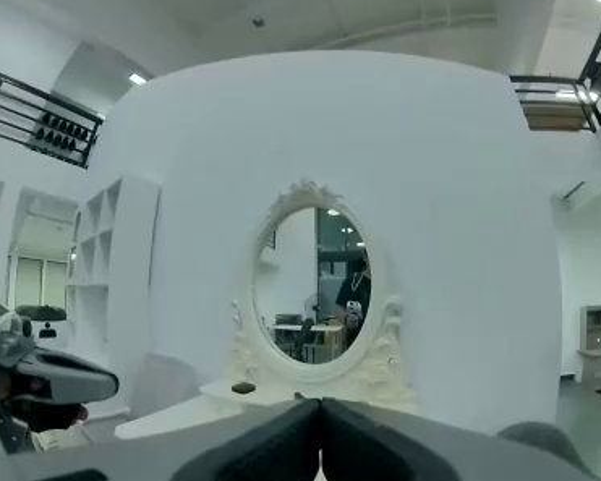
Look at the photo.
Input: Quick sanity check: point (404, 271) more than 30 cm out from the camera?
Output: yes
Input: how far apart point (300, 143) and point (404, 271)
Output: ~65.4 cm
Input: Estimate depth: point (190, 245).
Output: ~119.8 cm
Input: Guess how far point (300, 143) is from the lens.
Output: ~99.8 cm
